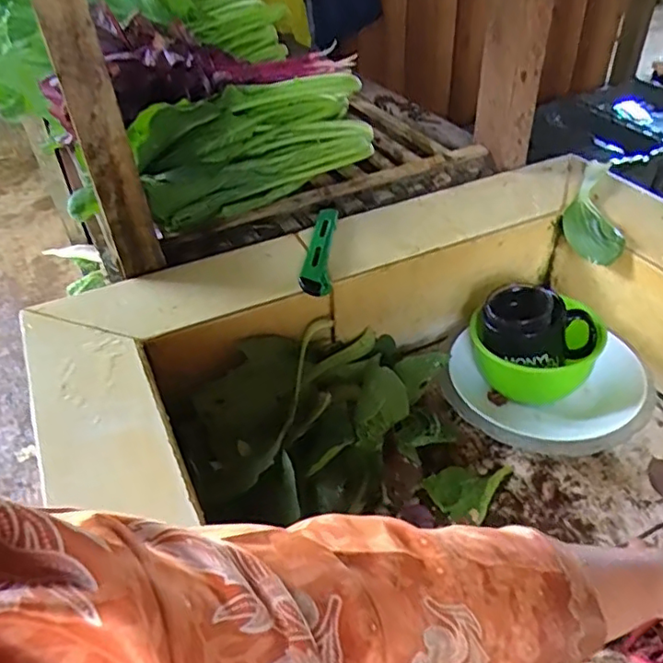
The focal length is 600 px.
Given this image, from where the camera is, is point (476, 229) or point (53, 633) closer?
point (53, 633)

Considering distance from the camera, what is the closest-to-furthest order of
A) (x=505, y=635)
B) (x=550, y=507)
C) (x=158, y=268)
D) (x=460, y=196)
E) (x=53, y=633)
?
(x=53, y=633), (x=505, y=635), (x=550, y=507), (x=158, y=268), (x=460, y=196)

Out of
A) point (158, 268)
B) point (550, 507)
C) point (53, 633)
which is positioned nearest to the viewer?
point (53, 633)

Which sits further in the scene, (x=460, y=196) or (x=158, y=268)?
(x=460, y=196)

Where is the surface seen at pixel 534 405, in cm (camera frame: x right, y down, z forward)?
(21.7, 7.9, 63.8)

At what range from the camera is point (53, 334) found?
0.569m

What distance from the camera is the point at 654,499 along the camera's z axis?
566 millimetres

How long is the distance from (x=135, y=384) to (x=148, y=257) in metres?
0.160

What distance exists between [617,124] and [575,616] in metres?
2.337

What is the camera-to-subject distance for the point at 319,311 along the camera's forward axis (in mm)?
626

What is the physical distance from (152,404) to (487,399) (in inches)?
14.02

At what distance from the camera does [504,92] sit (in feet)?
2.289

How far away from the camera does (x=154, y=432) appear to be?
47.0cm

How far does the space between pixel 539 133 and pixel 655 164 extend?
43.3 centimetres

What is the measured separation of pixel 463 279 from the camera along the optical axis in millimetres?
700

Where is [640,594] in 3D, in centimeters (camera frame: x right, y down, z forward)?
(19.8, 16.8, 38.1)

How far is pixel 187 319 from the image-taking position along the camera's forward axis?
582mm

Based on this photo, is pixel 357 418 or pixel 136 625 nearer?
pixel 136 625

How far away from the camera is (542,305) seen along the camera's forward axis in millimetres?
619

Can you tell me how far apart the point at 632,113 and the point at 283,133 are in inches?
85.47

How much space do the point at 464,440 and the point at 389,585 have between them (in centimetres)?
37.7

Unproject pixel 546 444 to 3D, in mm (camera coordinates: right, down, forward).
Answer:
(212, 111, 587)

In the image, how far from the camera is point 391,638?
0.849 feet
